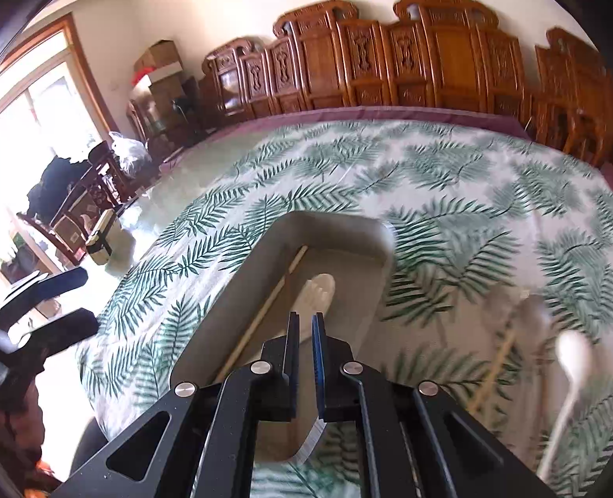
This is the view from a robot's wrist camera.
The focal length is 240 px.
Looking at pixel <166, 285> and pixel <225, 79>, the camera sits closer to pixel <166, 285>.
The depth of pixel <432, 86> is 820 millimetres.
Depth comparison of pixel <331, 455> and pixel <220, 193>: the farther is pixel <220, 193>.
Pixel <194, 130> lies at roughly 1500 millimetres from the camera.
The distance from the camera to pixel <107, 220> is 466 millimetres.
